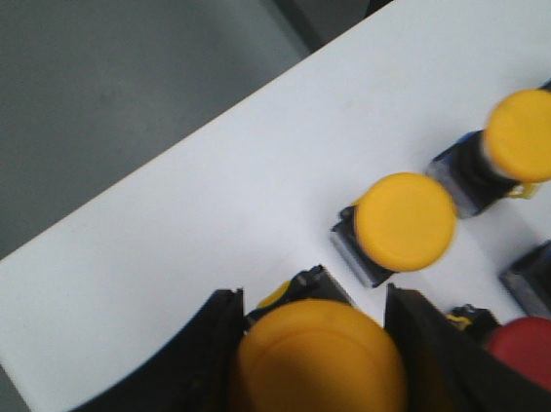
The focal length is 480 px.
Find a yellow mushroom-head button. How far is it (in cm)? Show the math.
Location: (317, 385)
Edges: (233, 383), (405, 383)
Size in pixels = 405 − 233 = 172 px
True size ≈ 3.7 cm
Depth = focal length × true size / size in pixels = 480 × 3.7 / 172 = 10.3 cm
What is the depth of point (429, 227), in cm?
17.9
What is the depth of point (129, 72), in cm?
107.7
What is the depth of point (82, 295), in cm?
23.7
